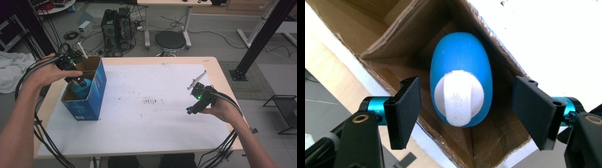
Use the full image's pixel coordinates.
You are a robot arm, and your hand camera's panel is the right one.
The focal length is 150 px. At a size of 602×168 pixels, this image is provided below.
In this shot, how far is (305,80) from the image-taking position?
1122mm

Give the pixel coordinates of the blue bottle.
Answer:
(460, 70)

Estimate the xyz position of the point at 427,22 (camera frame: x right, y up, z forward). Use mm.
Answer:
(-31, 72, 177)

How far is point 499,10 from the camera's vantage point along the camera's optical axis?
0.264m

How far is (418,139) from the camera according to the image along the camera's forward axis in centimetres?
33.0

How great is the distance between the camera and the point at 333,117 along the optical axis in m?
1.163

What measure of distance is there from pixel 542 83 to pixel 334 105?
138.2 cm

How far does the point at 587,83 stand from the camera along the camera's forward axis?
0.275m

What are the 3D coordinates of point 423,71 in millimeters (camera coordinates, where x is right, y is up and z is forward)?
(-50, 21, 254)

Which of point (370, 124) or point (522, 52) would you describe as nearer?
point (370, 124)

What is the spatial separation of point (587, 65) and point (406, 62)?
0.311 meters

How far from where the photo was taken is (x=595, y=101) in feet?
0.918

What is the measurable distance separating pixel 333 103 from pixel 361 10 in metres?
1.230

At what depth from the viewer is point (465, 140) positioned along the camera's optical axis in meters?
0.184

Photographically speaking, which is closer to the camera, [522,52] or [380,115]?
[380,115]

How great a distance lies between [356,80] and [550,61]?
0.389 meters

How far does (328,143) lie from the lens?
6.3cm

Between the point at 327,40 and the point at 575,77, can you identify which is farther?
the point at 327,40
